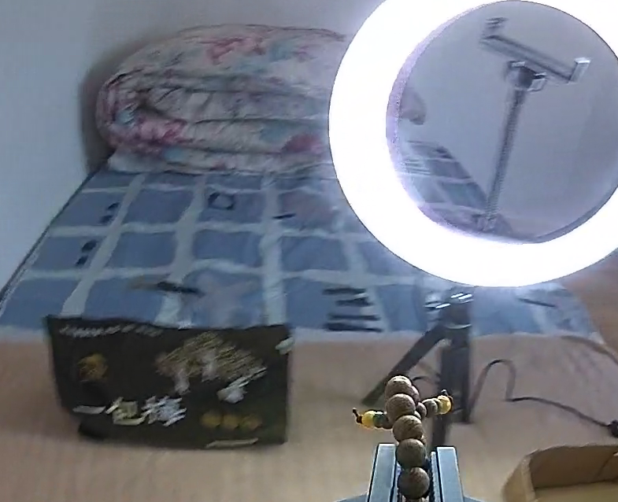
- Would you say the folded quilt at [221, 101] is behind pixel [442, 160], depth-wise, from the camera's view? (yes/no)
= No
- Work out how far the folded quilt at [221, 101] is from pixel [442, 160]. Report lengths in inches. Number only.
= 28.0
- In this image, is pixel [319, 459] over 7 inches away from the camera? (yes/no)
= Yes
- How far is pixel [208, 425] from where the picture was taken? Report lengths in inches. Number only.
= 17.4
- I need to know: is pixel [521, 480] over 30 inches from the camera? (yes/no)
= No
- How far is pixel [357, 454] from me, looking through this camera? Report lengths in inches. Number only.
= 18.4
